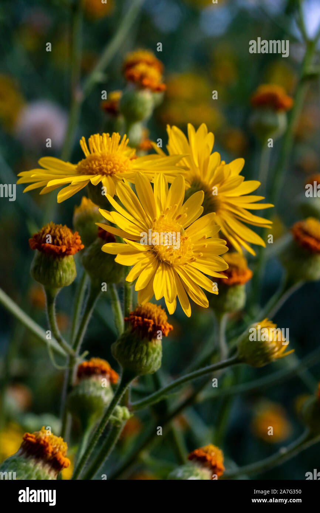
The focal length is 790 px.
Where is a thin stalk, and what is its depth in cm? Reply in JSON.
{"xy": [104, 422], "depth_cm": 16.0}
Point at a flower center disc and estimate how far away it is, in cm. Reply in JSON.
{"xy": [104, 164], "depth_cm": 17.6}
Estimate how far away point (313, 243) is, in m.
0.221
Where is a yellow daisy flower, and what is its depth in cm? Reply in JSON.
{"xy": [96, 167], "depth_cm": 17.7}
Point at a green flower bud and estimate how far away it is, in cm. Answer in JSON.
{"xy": [142, 340], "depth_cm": 16.7}
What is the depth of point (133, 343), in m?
0.168
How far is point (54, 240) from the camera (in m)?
0.173
